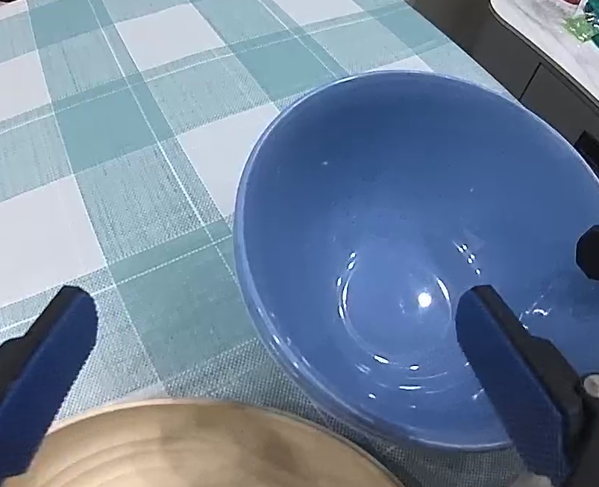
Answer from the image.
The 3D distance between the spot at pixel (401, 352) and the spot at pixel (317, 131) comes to 114 millimeters.
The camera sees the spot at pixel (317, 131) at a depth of 198 millimeters.
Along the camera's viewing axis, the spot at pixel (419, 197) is 238 millimeters out.
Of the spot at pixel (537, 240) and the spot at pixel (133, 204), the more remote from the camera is the spot at pixel (133, 204).
